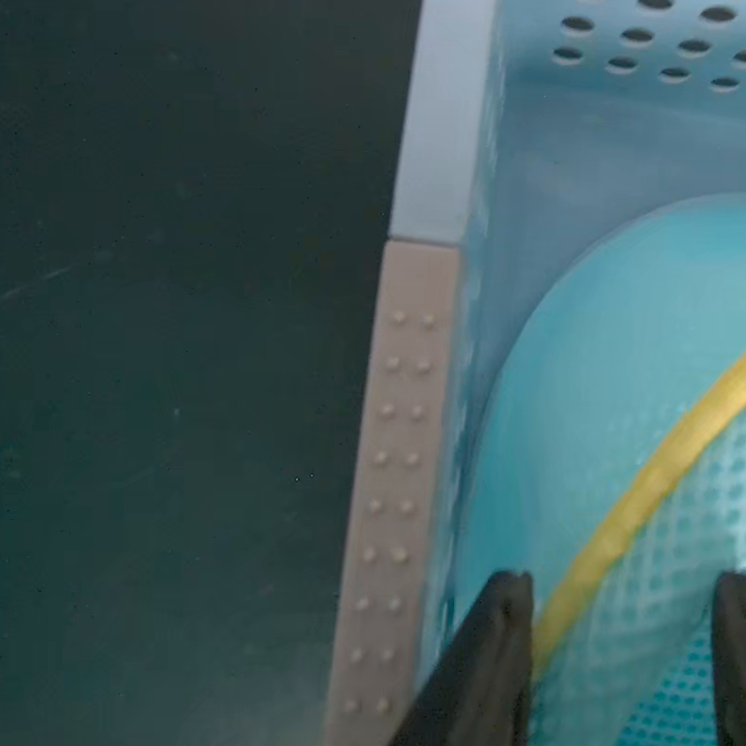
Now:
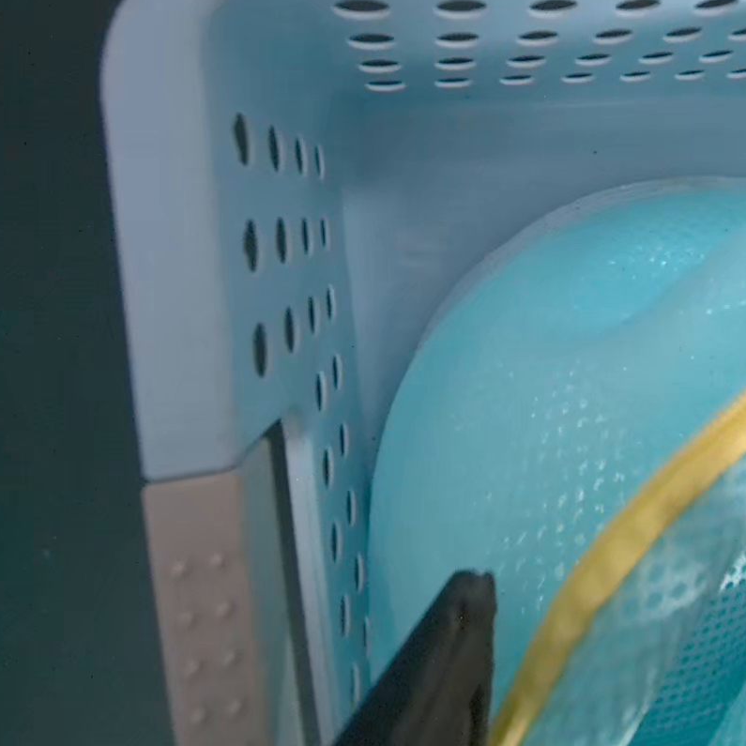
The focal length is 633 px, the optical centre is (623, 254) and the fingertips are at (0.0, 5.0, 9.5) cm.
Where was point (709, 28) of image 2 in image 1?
out of view
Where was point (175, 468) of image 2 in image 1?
[415, 232]
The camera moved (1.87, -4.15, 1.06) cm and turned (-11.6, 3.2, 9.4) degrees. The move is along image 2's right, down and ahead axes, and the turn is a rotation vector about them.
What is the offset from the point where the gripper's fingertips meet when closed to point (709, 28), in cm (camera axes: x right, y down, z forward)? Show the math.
In image 1: out of view, so can't triangulate
Depth by eye ≈ 12.4 cm
Right of the camera ≈ 1.7 cm
Down from the camera ≈ -4.1 cm
From the fingertips = (right, down, depth) - fingertips = (1.7, -4.1, 12.4) - (0.0, 5.0, 9.5) = (1.7, -9.1, 2.9) cm
Between the fingers? no
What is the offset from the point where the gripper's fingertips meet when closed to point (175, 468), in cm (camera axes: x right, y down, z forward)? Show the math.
In image 1: (415, 232)
Lens distortion: small
Corrected for the turn = (415, 232) rotated by (11.6, -3.2, -9.4) degrees = (358, 139)
Disparity in y = 139 - 468 = -329 px
Pixels from centre = 139 - 254 = -115 px
Depth = (focal length × move down - pixels from centre × move ahead) / disparity = (633 × (-4.15) - (-115) × 1.06) / (-329) = (-2626.95 - (-121.9)) / (-329) = -2505.05 / (-329) = 7.6 cm
Right of the camera ≈ -5.4 cm
Down from the camera ≈ 2.4 cm
From the fingertips = (right, down, depth) - fingertips = (-5.4, 2.4, 7.6) - (0.0, 5.0, 9.5) = (-5.4, -2.6, -1.9) cm
Between the fingers? no
